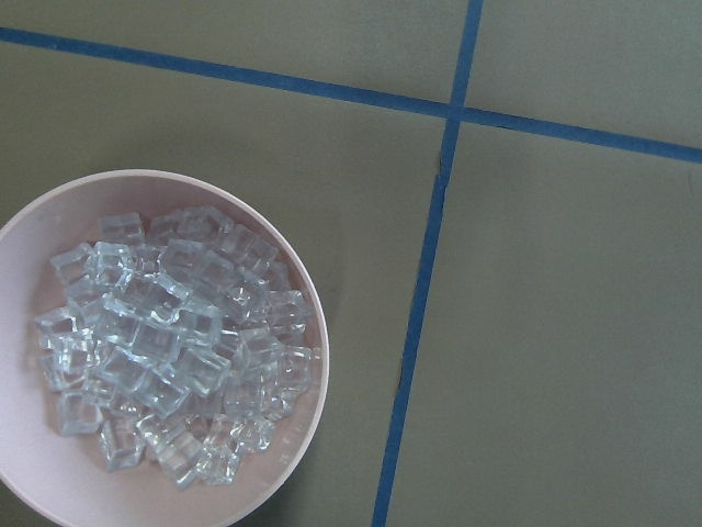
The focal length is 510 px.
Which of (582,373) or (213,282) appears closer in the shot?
(213,282)

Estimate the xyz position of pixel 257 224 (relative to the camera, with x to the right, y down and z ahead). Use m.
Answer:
(-0.053, -0.021, 0.282)

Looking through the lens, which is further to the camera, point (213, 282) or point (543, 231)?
point (543, 231)

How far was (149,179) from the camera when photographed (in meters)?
0.27

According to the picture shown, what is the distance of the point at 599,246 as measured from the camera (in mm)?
360

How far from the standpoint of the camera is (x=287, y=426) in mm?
314

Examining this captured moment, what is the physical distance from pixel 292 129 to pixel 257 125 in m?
0.03

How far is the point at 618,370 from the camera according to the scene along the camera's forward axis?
36.2cm

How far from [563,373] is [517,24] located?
0.818 feet

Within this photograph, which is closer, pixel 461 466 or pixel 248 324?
pixel 248 324

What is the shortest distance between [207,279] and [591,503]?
1.025 feet

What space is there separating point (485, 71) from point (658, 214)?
159 mm

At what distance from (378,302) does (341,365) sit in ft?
0.17

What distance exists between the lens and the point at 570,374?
1.189 feet

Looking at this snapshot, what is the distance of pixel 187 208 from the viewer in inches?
12.50

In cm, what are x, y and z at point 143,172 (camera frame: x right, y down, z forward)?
(-11.1, -4.7, 26.8)

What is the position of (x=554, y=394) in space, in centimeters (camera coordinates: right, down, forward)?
(14.5, 9.5, 36.3)

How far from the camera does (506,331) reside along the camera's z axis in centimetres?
36.2

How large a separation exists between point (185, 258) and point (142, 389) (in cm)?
8.4

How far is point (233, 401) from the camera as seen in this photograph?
316 mm

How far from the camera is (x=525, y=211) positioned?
36.0 centimetres
